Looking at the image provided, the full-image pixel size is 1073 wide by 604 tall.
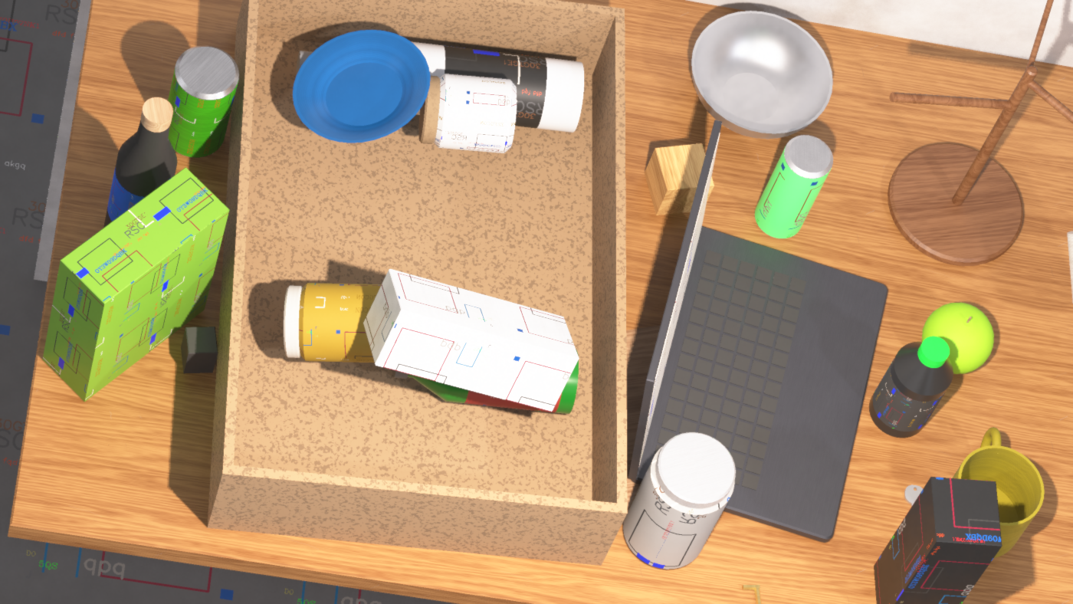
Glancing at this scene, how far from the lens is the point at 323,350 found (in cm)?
373.1

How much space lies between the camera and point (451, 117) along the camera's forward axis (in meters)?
3.86

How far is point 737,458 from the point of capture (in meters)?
3.85

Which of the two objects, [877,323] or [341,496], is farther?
[877,323]

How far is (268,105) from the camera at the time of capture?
395.6 centimetres

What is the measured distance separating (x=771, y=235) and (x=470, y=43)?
38.4cm

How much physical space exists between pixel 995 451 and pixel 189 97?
35.58 inches

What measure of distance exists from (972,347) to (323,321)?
0.70 m

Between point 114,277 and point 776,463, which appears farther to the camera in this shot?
point 776,463

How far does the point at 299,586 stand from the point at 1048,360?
1.09m

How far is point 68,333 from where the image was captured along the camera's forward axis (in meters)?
3.67

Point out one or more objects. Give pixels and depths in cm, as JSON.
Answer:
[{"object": "bowl", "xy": [760, 74], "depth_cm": 410.2}, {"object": "box", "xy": [470, 340], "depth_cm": 364.8}]

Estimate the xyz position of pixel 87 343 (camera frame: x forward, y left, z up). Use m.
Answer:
(3.653, 0.440, -0.041)

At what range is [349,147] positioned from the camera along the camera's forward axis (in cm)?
395.0

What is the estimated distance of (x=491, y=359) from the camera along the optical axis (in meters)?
3.67

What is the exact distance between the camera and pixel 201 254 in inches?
145.13

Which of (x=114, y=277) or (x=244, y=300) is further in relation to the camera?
(x=244, y=300)

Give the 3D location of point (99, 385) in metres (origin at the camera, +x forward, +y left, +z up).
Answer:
(3.738, 0.438, -0.083)
